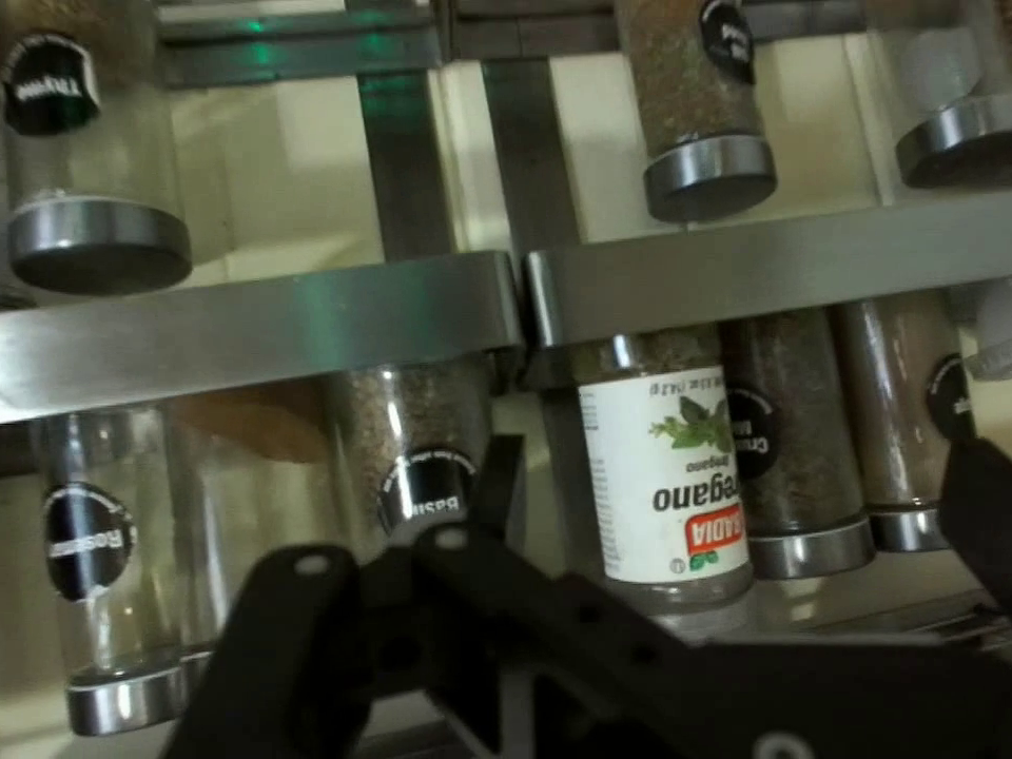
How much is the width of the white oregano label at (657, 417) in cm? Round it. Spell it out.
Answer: Four centimetres
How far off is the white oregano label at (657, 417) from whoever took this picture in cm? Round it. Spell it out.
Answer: Twenty-one centimetres
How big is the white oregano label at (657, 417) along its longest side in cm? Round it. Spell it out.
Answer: Six centimetres
